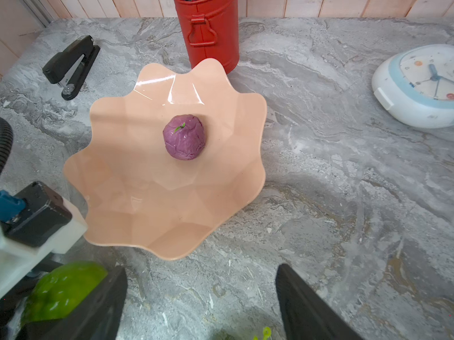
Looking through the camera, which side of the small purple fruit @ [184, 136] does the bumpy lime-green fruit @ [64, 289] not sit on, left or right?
right

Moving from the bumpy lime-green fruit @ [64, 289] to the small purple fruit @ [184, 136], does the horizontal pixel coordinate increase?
yes

